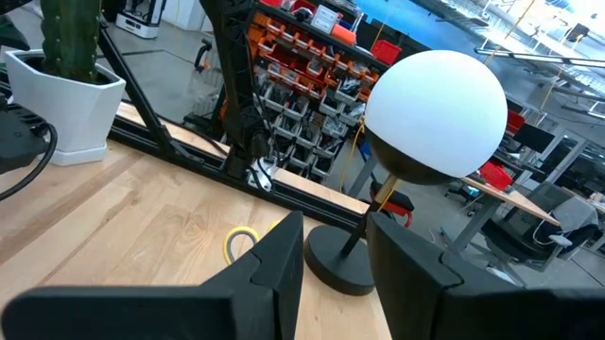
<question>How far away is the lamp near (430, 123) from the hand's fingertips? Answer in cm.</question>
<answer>33.9 cm</answer>
